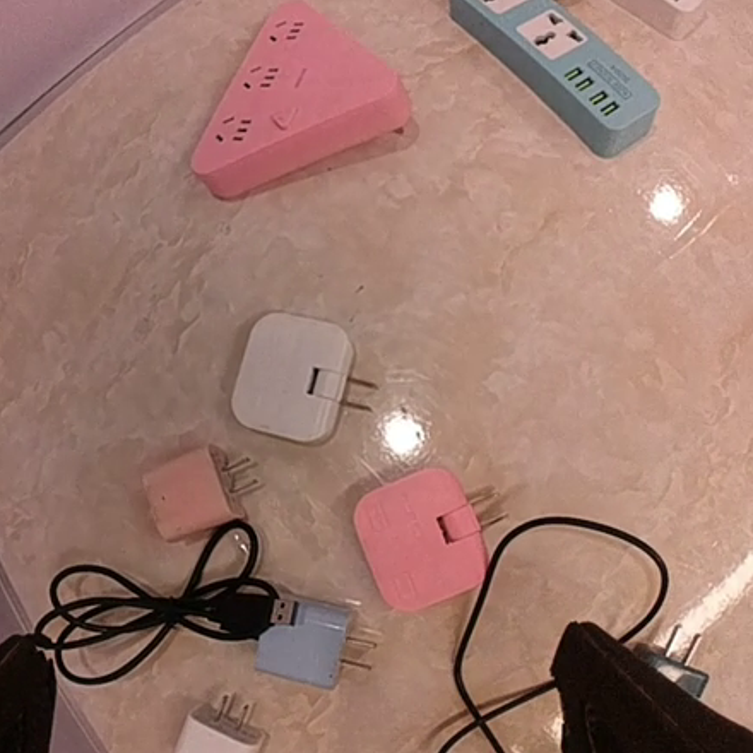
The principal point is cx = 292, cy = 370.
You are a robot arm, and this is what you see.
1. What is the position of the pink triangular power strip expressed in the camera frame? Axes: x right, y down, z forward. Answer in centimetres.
(0.4, -16.1, 33.1)
